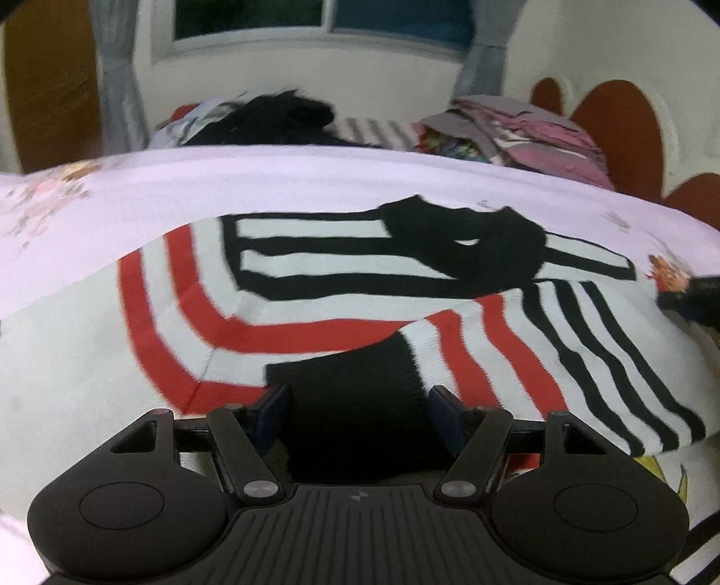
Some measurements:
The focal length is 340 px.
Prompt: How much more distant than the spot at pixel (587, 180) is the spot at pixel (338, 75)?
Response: Estimated 22.1 in.

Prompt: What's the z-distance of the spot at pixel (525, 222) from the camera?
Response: Depth: 11.5 in.

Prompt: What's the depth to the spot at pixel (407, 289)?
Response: That's 8.3 in.

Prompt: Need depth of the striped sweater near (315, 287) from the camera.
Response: The camera is 8.0 in from the striped sweater near (315, 287).

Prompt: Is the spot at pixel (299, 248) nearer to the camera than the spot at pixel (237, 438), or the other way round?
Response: The spot at pixel (237, 438), by the look of it.

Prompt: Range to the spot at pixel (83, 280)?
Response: 7.3 in or so.

